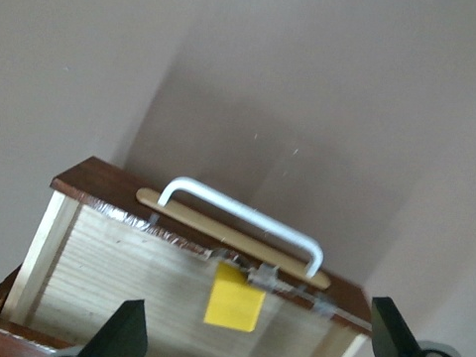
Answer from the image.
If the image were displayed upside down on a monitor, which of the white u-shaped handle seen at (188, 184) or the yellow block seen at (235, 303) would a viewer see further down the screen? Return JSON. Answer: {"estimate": "the white u-shaped handle"}
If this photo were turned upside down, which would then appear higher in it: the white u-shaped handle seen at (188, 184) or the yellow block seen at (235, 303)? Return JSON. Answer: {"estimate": "the yellow block"}
